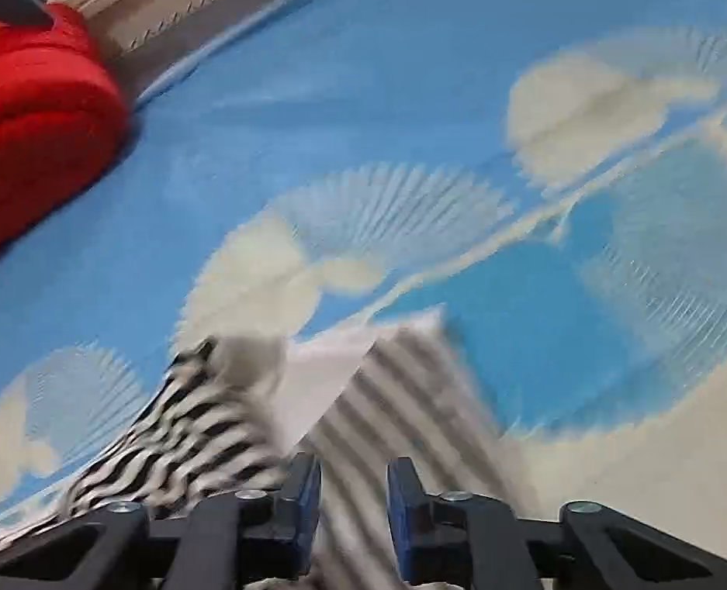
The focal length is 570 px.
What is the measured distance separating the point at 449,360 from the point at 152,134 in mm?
582

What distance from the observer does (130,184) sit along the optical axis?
2.178 ft

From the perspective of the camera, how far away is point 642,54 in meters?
0.44

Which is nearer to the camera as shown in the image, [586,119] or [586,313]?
[586,313]

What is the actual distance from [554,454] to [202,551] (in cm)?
23.7

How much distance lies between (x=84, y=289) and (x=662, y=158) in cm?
53.9

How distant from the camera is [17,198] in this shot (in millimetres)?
691

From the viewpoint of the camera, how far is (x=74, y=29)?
819 millimetres

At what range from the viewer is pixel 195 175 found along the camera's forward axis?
1.978 feet

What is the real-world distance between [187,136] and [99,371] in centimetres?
33.4

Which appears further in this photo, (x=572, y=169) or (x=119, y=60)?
(x=119, y=60)

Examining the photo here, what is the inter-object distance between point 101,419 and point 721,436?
42.8cm

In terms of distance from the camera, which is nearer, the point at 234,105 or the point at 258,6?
the point at 234,105

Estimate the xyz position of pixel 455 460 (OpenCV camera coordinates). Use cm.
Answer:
(4.8, 8.5, 29.1)

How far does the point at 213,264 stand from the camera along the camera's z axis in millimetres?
487

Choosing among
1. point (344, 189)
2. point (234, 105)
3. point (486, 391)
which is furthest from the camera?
point (234, 105)

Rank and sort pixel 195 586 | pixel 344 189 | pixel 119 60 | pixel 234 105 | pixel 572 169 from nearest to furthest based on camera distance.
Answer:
pixel 195 586
pixel 572 169
pixel 344 189
pixel 234 105
pixel 119 60

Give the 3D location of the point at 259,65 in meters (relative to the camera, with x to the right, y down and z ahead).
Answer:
(-0.134, -0.302, 0.719)

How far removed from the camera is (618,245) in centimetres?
33.7

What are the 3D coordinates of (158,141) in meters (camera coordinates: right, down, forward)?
(-0.264, -0.202, 0.710)

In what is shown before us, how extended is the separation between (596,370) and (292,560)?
246 millimetres

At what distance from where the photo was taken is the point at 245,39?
0.81 metres

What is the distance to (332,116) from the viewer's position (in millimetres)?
561
